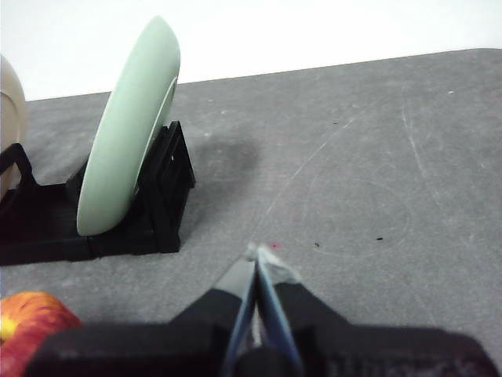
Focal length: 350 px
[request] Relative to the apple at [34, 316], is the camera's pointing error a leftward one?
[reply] no
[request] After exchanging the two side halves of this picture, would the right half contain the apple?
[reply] yes
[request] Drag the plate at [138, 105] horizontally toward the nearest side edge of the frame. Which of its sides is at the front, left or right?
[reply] left
